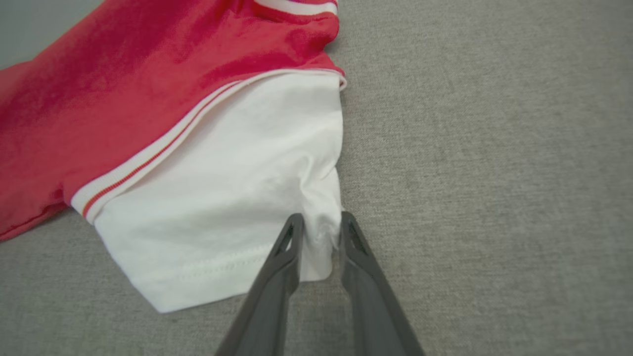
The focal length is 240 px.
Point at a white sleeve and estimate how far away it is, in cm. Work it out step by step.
Location: (223, 197)
Opposite edges: (93, 221), (336, 169)
Apparent size = sqrt((336 - 93)**2 + (221 - 169)**2) = 249 px
True size ~ 11.2 cm
Depth = focal length * true size / apparent size = 240 * 11.2 / 249 = 10.8 cm
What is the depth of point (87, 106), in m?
0.155
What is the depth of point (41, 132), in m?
0.150
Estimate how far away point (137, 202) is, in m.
0.106
